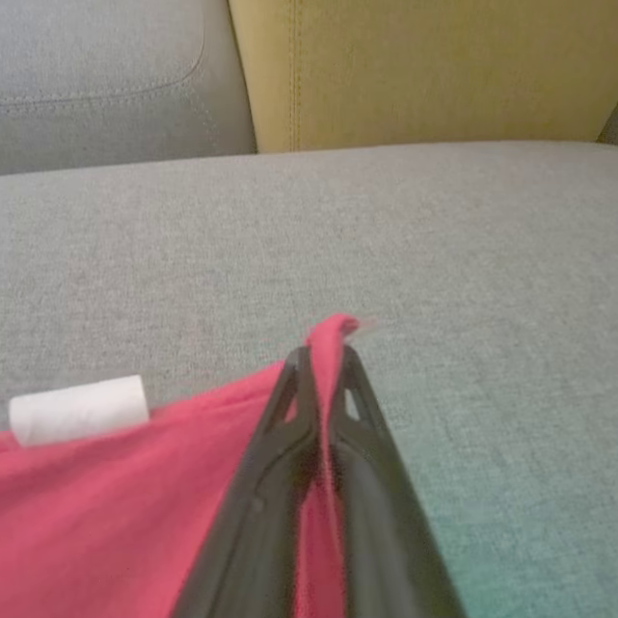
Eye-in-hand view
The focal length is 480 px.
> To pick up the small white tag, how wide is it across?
1.7 cm
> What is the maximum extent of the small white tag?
4.1 cm
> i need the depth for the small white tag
15.1 cm
